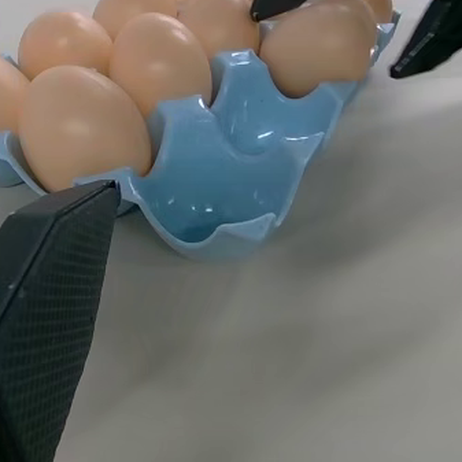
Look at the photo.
[request] What would you say the width of the smooth tan-orange egg at (159,62) is?
[reply] 3.4 cm
